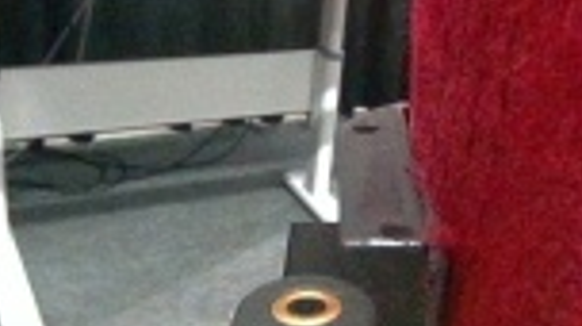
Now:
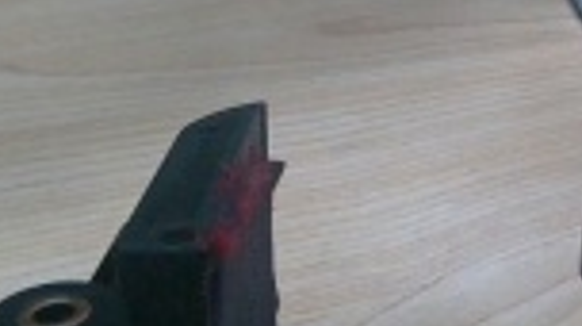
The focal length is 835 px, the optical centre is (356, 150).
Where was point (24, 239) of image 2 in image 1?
out of view
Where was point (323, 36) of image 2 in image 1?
out of view
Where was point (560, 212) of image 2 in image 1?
out of view
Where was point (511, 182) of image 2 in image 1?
out of view
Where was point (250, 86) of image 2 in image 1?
out of view
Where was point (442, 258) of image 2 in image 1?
out of view
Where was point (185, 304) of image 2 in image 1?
on the gripper
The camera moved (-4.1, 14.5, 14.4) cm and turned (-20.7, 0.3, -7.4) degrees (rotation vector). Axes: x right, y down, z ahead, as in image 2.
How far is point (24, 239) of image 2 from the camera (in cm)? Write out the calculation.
In image 1: out of view, so can't triangulate
Depth by eye ≈ 17.9 cm
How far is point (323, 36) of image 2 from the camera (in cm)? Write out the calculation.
In image 1: out of view, so can't triangulate
Depth by eye ≈ 25.3 cm
